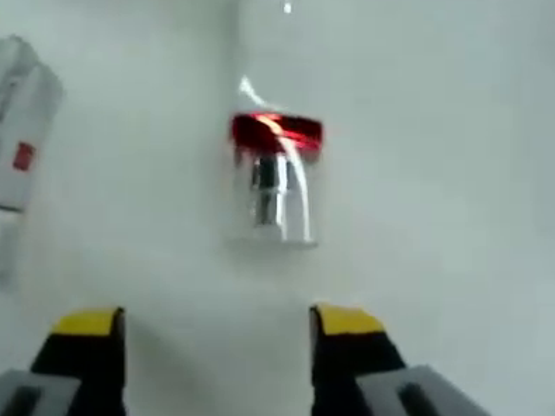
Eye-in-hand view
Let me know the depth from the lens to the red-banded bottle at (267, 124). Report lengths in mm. ~105 mm
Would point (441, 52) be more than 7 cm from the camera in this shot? Yes
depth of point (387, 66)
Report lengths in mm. ~157 mm
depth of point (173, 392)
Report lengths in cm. ~12.4 cm
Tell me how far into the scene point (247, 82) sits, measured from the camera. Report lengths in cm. ~10.4 cm
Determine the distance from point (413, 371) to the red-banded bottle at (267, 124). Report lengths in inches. ~3.8 in
